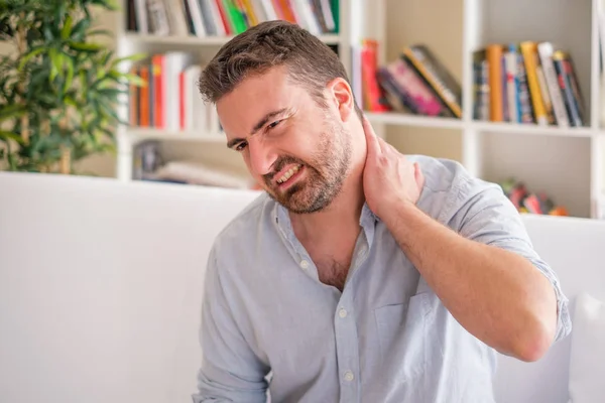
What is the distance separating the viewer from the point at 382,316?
1485mm

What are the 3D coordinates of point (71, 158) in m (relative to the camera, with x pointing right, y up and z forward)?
(-0.92, 0.17, 3.38)

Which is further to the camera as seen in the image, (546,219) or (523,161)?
(523,161)

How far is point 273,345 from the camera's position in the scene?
1558 mm

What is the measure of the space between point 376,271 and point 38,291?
3.09 ft

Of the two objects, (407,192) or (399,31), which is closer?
(407,192)

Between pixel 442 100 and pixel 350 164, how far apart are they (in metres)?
1.86

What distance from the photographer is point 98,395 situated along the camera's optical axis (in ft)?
6.44

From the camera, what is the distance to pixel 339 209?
5.07 feet

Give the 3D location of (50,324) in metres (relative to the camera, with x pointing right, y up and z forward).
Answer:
(-0.60, -0.29, 2.02)

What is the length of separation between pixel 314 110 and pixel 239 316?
425 mm

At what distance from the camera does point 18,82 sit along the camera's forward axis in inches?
120

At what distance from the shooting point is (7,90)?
3.11 meters

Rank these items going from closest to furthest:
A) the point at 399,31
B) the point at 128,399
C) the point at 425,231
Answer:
1. the point at 425,231
2. the point at 128,399
3. the point at 399,31

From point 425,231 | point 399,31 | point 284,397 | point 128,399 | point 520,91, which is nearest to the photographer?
point 425,231

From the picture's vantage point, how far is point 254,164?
1459mm

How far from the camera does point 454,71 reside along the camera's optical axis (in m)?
3.48

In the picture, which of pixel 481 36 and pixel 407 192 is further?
pixel 481 36

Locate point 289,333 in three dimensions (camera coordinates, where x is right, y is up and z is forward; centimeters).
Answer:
(-2, -24, 155)

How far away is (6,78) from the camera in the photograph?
3.02 metres

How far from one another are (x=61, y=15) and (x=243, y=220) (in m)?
1.63

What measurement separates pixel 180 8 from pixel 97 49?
0.66 metres

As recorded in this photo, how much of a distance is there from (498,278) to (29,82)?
2.27 meters
